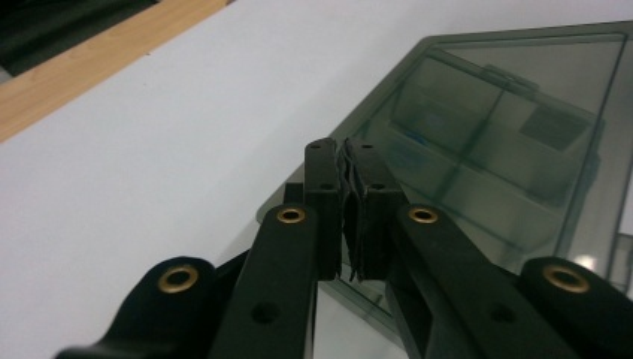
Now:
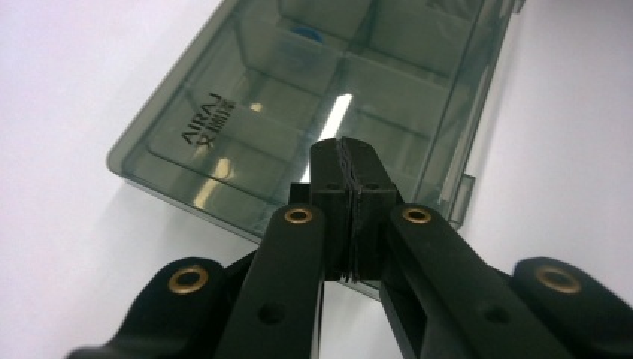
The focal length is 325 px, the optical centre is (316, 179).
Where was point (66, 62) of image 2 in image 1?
[215, 130]
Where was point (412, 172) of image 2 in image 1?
hidden
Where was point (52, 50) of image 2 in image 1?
[207, 119]
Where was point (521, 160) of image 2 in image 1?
hidden
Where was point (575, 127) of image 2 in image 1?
out of view
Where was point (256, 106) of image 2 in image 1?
hidden
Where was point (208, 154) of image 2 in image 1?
hidden
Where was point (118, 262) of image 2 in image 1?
hidden
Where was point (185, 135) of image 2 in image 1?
hidden
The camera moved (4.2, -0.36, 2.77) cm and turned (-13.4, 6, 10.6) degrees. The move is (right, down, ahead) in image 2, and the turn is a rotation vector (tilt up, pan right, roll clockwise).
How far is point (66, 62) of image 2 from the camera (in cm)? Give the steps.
Same point in image 1: (215, 130)
Lens distortion: small
With the camera's turn undone = (215, 130) rotated by (13.4, -6, -10.6) degrees = (153, 70)
Parallax in x = 153 − 66 = 87 px
Pixels from centre = 153 − 316 = -163 px
Depth = (focal length × move right − pixels from centre × move ahead) ÷ parallax = (325 × 4.2 − (-163) × 2.77) ÷ 87 = (1365 − (-451.51)) ÷ 87 = 1816.51 ÷ 87 = 20.9 cm
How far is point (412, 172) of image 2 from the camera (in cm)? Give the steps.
Same point in image 1: hidden, so can't triangulate
Depth ≈ 18.4 cm
